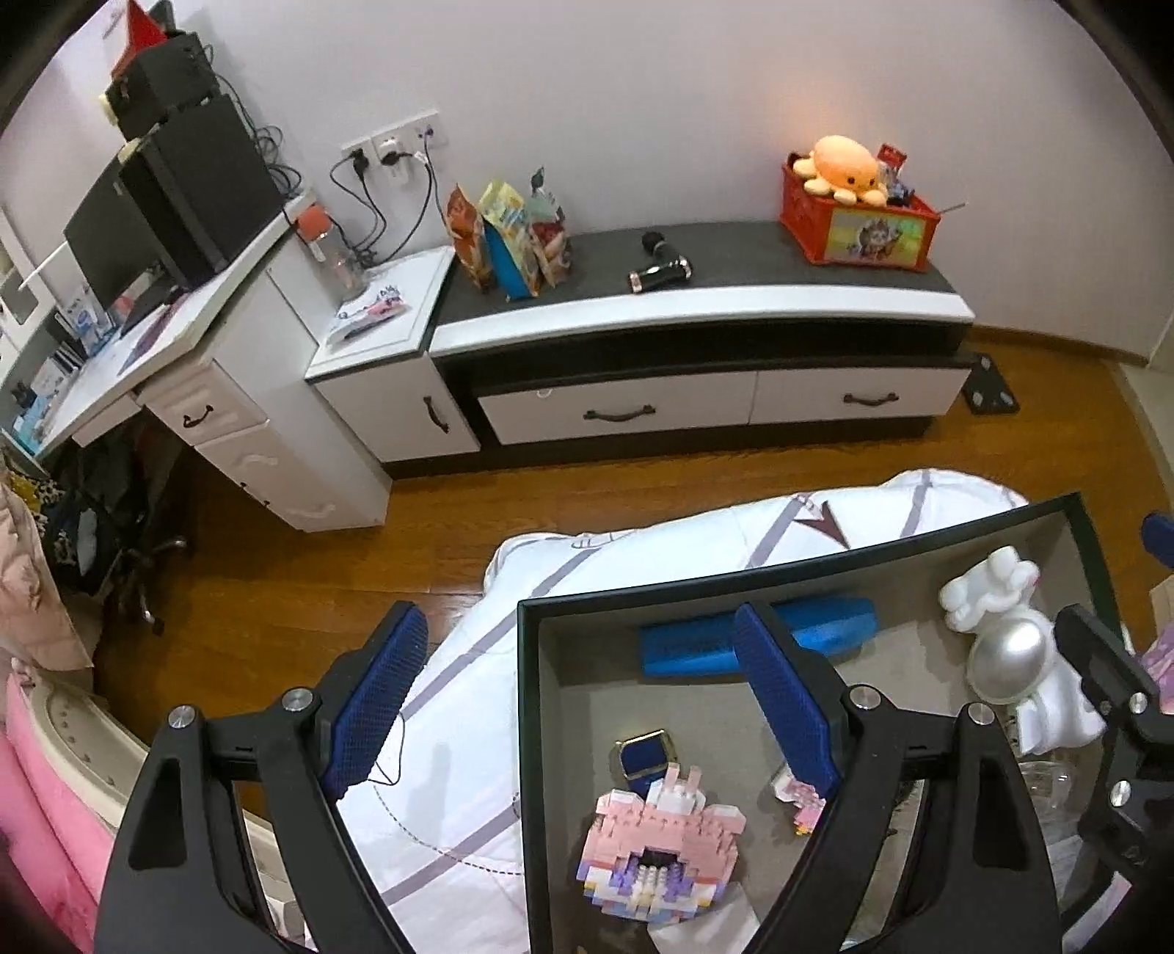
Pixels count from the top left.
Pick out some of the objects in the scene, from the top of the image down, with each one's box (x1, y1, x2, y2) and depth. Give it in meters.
orange octopus plush toy: [792, 135, 888, 206], 0.600 m
red toy basket: [780, 153, 941, 272], 0.711 m
snack bag: [525, 167, 571, 287], 0.751 m
snack bag: [478, 180, 542, 300], 0.744 m
snack bag: [445, 186, 494, 291], 0.758 m
clear plastic bottle: [296, 204, 369, 305], 0.884 m
blue plastic case: [641, 597, 878, 677], 0.160 m
pink building block toy: [771, 762, 825, 836], 0.127 m

